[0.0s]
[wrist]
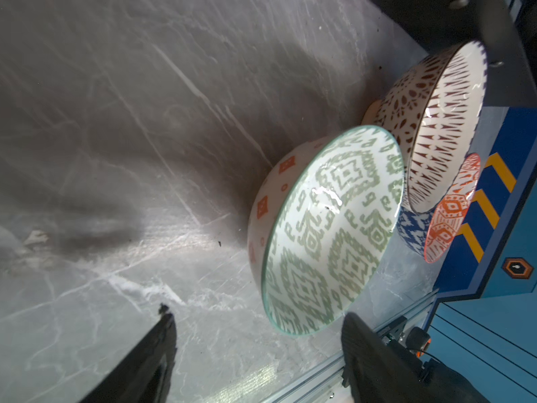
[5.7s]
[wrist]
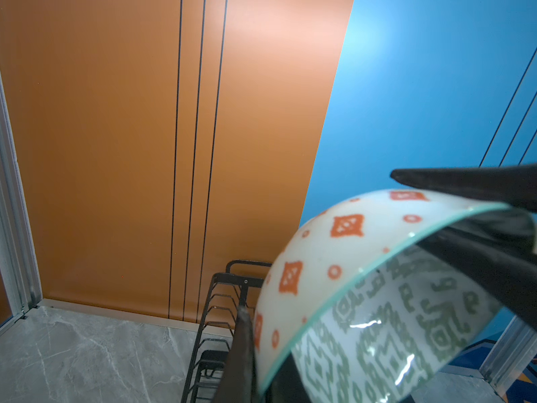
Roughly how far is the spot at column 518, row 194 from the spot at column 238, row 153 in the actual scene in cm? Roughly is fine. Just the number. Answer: 41
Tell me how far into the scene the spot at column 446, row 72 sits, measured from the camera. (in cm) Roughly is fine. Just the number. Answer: 40
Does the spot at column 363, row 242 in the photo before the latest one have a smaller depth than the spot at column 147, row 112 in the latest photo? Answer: yep
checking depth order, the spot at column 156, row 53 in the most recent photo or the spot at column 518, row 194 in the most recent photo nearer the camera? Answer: spot at column 518, row 194 in the most recent photo
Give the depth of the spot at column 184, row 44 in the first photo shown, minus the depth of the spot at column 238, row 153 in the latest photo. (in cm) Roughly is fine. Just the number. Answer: -34
